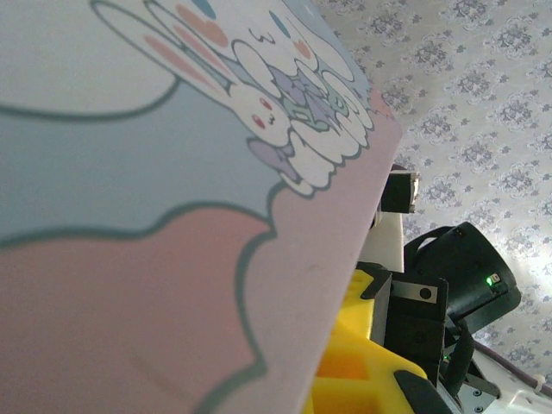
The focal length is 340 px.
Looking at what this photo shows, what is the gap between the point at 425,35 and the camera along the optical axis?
21.45 inches

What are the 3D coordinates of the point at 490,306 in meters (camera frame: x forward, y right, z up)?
(0.246, 0.154, -0.073)

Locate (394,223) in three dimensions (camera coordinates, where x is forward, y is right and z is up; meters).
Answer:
(0.202, 0.068, -0.010)

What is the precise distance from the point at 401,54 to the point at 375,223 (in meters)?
0.463

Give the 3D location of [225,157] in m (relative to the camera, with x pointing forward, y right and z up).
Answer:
(0.060, -0.010, 0.009)

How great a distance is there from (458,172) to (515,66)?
187 millimetres

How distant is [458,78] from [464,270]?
445mm

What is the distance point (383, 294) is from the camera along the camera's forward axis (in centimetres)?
15.5

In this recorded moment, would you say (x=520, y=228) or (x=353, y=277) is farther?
(x=520, y=228)

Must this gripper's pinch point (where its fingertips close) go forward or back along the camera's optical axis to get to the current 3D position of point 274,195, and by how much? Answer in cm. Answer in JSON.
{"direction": "back", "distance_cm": 2.9}

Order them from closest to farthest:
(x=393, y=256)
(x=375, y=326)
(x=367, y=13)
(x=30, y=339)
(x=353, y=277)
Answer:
(x=30, y=339) → (x=375, y=326) → (x=353, y=277) → (x=393, y=256) → (x=367, y=13)

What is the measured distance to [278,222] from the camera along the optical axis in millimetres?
61

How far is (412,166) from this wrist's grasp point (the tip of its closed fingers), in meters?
0.560

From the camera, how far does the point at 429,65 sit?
554 mm

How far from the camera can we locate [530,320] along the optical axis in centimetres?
64.1

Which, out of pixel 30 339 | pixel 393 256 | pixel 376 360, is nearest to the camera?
pixel 30 339

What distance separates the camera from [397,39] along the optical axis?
54.9 cm

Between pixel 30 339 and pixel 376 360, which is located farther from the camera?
pixel 376 360

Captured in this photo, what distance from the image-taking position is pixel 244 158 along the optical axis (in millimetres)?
63

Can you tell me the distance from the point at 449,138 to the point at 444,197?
0.104 metres

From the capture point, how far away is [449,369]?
25.6 centimetres

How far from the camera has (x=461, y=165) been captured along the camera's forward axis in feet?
1.922

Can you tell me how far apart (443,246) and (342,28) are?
446 millimetres

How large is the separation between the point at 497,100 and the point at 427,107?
0.376 feet

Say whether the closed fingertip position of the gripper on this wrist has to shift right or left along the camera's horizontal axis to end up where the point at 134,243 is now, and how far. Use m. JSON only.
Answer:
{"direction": "left", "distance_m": 0.020}

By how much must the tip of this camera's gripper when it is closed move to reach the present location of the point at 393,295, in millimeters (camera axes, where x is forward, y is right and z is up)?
(98, 63, -15)

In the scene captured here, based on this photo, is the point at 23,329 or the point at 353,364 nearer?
the point at 23,329
